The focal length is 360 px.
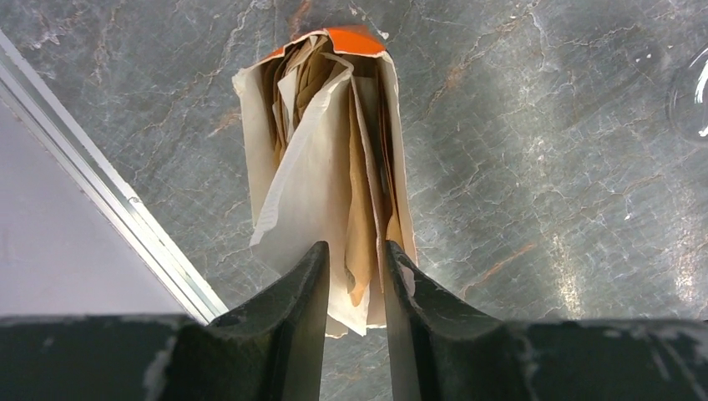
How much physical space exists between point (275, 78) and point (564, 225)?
27.9 cm

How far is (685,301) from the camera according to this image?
0.353 meters

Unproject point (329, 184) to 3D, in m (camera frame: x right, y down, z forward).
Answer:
(-0.013, -0.008, 0.158)

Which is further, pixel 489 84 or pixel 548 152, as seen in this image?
pixel 548 152

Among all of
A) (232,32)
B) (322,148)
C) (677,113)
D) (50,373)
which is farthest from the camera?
(677,113)

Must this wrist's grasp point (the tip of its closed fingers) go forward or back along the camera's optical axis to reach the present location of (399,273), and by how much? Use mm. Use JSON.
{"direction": "back", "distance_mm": 45}

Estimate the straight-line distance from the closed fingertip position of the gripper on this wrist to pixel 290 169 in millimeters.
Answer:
41

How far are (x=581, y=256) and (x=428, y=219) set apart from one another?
14.9 centimetres

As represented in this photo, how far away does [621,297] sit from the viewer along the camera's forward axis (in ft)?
1.150

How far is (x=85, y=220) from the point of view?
33.5cm

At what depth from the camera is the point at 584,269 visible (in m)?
0.333

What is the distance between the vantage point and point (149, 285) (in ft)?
1.231

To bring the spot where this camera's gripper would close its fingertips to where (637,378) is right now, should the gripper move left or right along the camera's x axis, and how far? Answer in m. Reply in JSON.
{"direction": "right", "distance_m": 0.025}

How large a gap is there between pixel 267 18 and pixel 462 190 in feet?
0.630

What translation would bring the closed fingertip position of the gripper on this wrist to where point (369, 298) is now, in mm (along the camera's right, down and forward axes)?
(7, 31, 36)

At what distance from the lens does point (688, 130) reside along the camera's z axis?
0.273 metres

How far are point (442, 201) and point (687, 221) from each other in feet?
0.709

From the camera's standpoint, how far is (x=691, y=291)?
0.347 meters

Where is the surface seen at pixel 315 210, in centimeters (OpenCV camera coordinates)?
(-1.9, 0.4, 15.1)

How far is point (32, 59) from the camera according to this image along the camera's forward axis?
24.7 centimetres

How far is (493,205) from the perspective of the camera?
302 mm

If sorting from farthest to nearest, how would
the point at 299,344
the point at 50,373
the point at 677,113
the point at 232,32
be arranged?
the point at 677,113, the point at 232,32, the point at 299,344, the point at 50,373

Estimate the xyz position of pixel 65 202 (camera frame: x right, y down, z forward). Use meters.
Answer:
(-0.265, 0.001, 0.322)

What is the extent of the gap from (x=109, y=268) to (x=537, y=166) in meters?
0.393

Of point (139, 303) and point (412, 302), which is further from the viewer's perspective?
point (139, 303)

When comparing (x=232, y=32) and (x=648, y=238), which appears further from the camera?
(x=648, y=238)

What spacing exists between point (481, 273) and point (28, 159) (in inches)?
16.09
